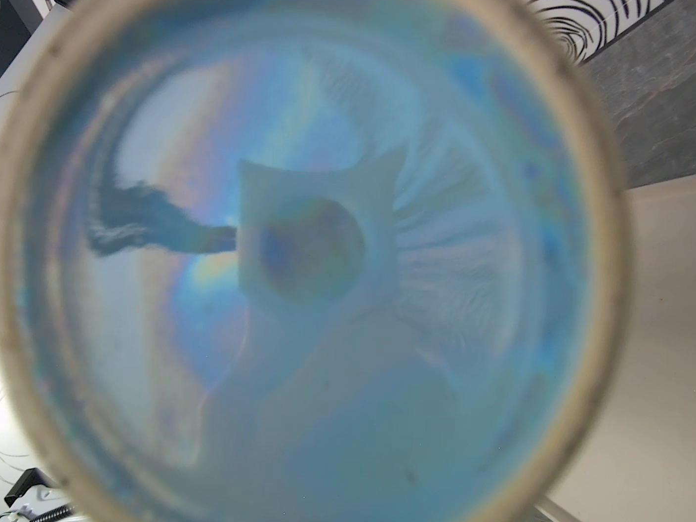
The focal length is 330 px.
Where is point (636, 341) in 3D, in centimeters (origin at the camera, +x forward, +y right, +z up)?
(28.8, 21.9, -5.9)

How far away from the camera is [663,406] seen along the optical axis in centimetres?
25.7

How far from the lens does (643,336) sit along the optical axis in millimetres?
287

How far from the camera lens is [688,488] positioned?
0.751ft

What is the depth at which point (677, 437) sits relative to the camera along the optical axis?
0.800 ft

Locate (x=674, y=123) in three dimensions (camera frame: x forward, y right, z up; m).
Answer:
(0.349, 0.292, 0.117)

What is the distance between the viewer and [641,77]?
1.328 feet

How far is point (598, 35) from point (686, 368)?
446 millimetres

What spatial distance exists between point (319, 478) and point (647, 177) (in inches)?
15.93

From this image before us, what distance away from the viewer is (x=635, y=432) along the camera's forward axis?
26.3 centimetres

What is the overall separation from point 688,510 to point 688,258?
162 millimetres

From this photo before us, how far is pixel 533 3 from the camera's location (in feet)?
1.65

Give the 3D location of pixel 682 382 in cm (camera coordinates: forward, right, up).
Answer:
(25.5, 22.2, -7.7)

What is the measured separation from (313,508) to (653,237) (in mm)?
363

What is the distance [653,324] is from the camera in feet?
0.93

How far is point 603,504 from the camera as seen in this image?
0.26m

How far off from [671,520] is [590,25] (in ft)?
1.76
